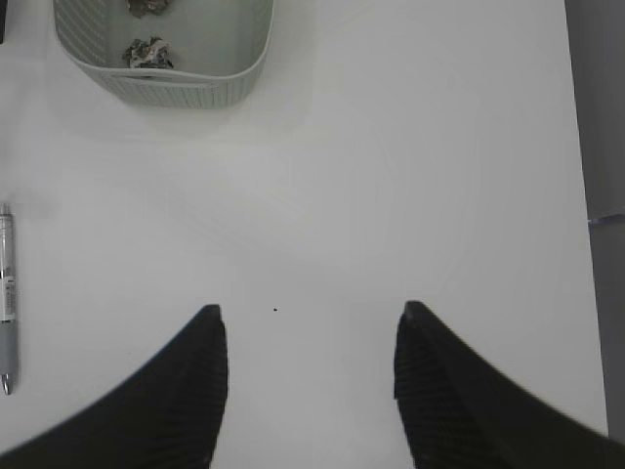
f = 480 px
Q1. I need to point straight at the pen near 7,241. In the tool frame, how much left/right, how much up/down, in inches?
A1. 9.3 inches left and 4.1 inches down

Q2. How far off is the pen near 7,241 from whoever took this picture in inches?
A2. around 15.1 inches

